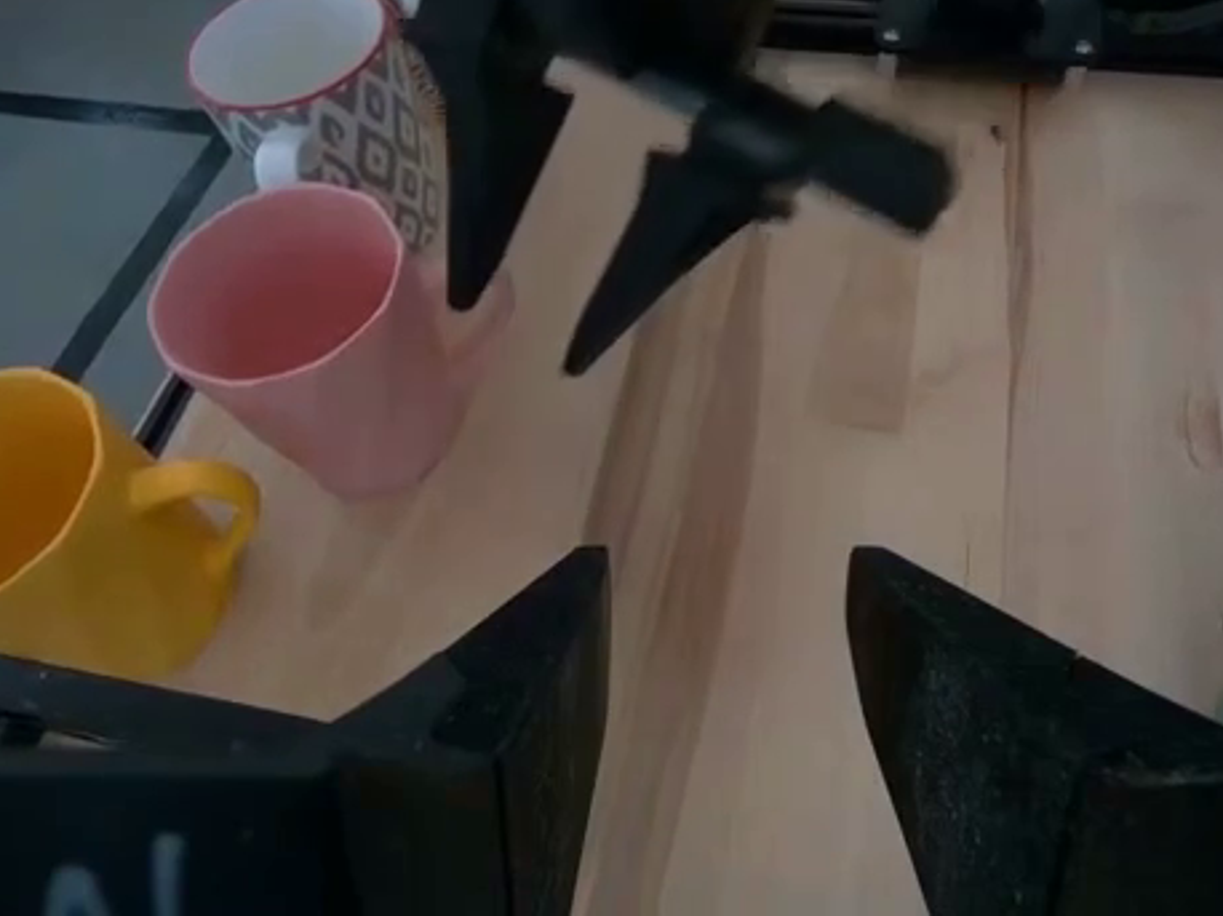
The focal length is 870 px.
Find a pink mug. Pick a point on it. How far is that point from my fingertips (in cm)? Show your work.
Where the fingertips would meet: pixel (746, 596), depth ~ 11.0 cm
Pink mug: pixel (295, 313), depth ~ 34.0 cm
Forward = object depth - fingertip depth = 34.0 - 11.0 = 23.0 cm
Right of the fingertips ~ -15.7 cm
Down from the fingertips ~ -7.1 cm
Straight-line distance = sqrt(forward**2 + right**2 + down**2) = sqrt(23.0**2 + (-15.7)**2 + (-7.1)**2) = 28.7 cm
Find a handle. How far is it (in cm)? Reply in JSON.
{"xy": [169, 484], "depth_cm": 27.4}
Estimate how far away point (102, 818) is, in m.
0.034
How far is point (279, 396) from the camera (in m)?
0.283
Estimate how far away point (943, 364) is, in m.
0.420
